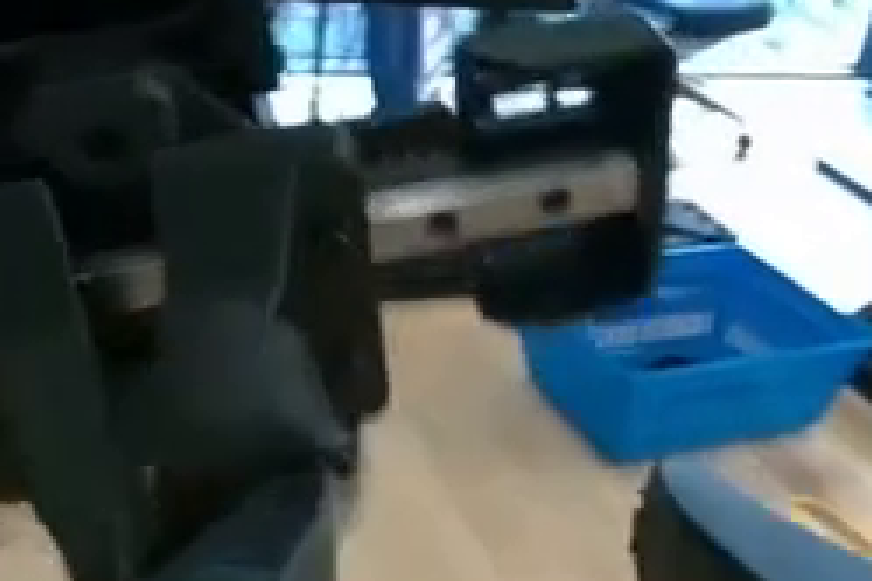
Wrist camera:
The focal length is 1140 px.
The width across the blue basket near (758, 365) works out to 0.16 m.
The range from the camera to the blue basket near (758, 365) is 0.52 m.
